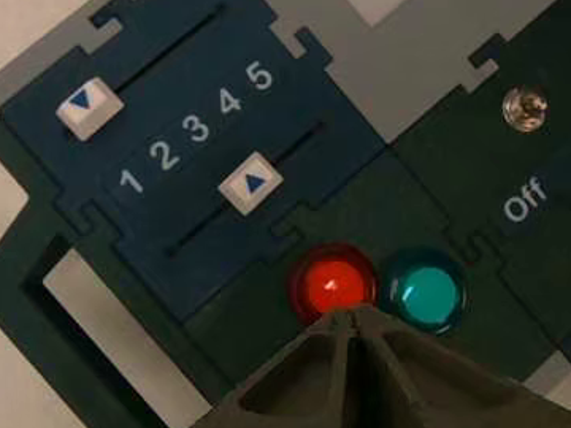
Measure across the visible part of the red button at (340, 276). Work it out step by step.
True span ≈ 3.0 cm
Edges: (290, 293), (370, 266)
Apparent span = √((370 - 290)² + (293 - 266)²) = 84 px
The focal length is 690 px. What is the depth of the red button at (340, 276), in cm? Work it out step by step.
Depth = focal length · true span / apparent span = 690 · 3.0 / 84 = 24.6 cm
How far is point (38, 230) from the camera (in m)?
0.238
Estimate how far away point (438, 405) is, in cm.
9.1
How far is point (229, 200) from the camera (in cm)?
24.5
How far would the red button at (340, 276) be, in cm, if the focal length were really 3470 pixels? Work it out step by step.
Depth = focal length · true span / apparent span = 3470 · 3.0 / 84 = 123.9 cm
